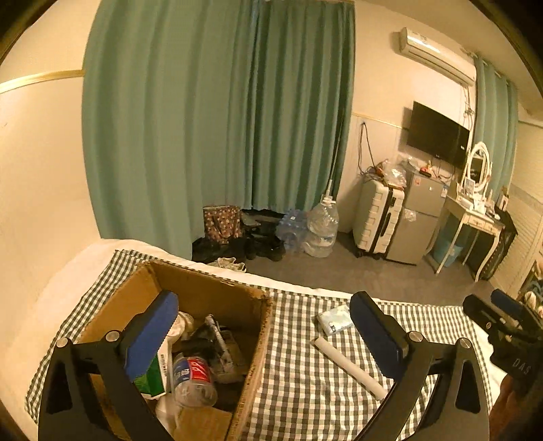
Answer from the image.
Q1. What is the depth separation between pixel <296, 388> and pixel <412, 123>, the farther of the two (feet)? Roughly is fine. Write numbers in words.
A1. three feet

Q2. Estimate the camera's range to pixel <211, 355>. Give it in feet. Roughly is fine. Write numbers in words.
A2. one foot

Q3. Range to pixel <257, 62> (feet)? Roughly is fine. Write numbers in words.
A3. five feet

Q4. What depth would a depth sensor at the camera report for pixel <303, 213> (feet)? Roughly is fine. Write numbers in words.
A4. six feet

